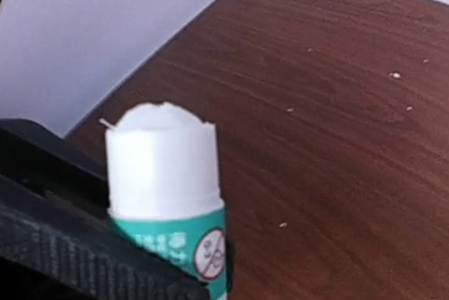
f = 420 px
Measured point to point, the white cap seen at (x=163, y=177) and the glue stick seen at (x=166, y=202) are 0.4 cm apart.
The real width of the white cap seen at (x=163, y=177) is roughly 2.0 cm.
